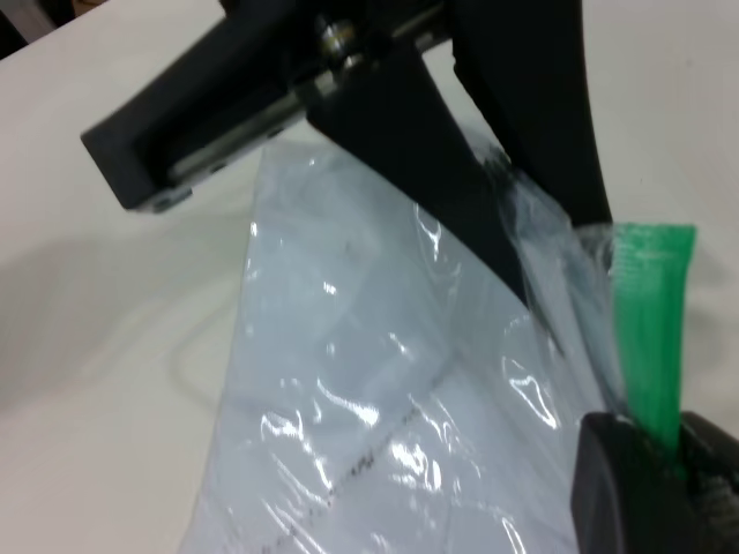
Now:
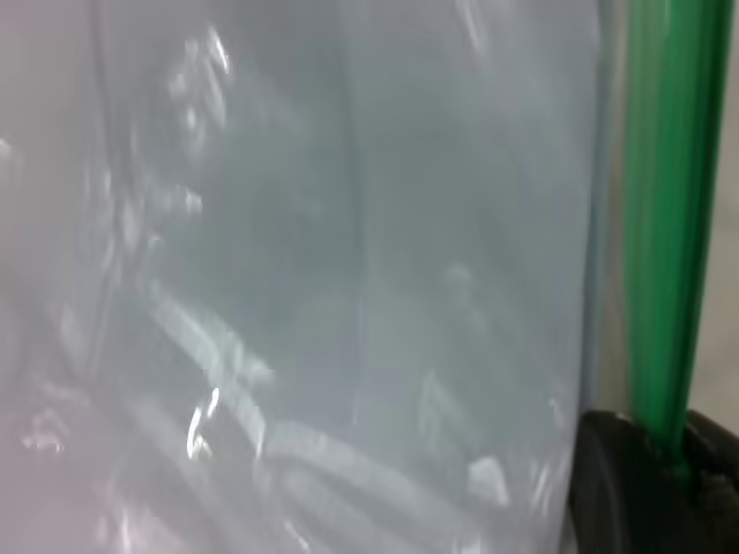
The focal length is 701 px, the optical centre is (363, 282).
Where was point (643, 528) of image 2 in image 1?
on the gripper
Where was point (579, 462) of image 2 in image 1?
on the gripper
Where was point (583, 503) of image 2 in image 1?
on the gripper
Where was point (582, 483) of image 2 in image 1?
on the gripper
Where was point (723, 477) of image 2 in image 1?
on the gripper
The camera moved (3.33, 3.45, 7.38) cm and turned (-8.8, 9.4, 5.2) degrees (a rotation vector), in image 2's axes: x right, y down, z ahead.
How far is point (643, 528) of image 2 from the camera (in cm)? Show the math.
Same point in image 1: it moves with the camera, so can't triangulate
Depth by eye ≈ 9.2 cm
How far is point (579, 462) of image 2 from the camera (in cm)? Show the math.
Same point in image 1: it moves with the camera, so can't triangulate
Depth by eye ≈ 12.0 cm
